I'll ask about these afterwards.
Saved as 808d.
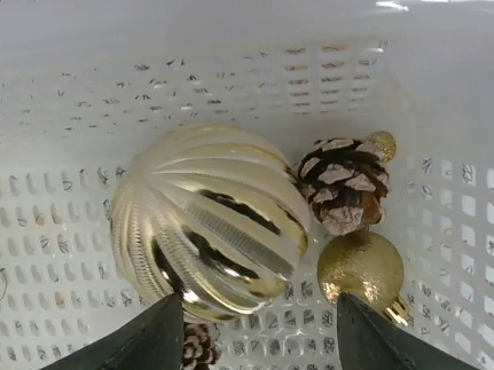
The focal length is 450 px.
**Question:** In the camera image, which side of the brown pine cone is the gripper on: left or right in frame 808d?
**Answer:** left

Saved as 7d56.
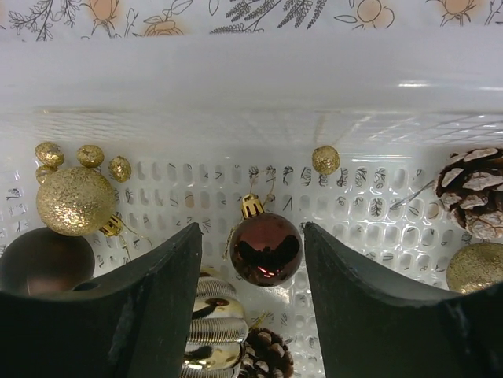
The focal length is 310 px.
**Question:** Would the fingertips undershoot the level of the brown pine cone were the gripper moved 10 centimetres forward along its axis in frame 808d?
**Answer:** no

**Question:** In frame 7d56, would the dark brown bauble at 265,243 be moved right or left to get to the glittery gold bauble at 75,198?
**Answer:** left

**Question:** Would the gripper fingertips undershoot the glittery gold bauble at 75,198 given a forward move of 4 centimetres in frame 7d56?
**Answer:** no

